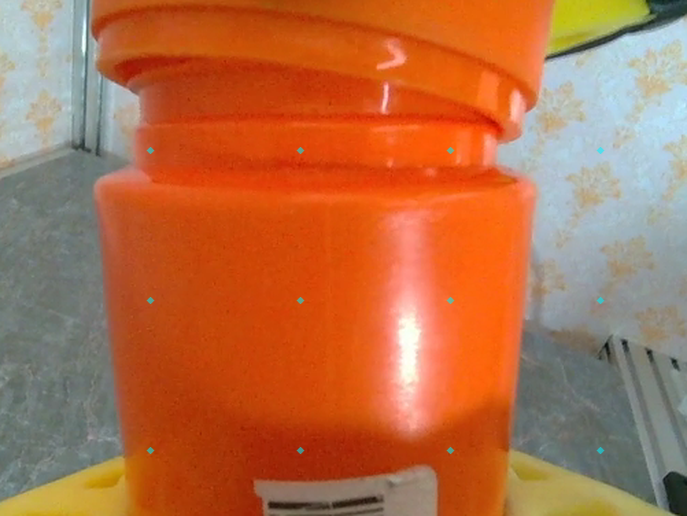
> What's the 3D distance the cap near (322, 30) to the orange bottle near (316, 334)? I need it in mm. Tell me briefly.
The distance is about 27 mm.
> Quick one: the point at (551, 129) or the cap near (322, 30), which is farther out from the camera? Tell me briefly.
That would be the point at (551, 129).
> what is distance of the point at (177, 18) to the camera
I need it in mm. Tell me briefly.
The depth is 49 mm.
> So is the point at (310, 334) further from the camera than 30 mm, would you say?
Yes.
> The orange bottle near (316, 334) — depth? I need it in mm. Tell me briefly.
Roughly 49 mm from the viewpoint.
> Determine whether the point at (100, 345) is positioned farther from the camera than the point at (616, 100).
No.
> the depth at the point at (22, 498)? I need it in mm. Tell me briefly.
It's roughly 68 mm from the lens.
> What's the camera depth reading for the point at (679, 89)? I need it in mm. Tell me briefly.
About 543 mm from the camera.
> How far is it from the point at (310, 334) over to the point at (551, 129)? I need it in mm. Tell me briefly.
Roughly 601 mm.
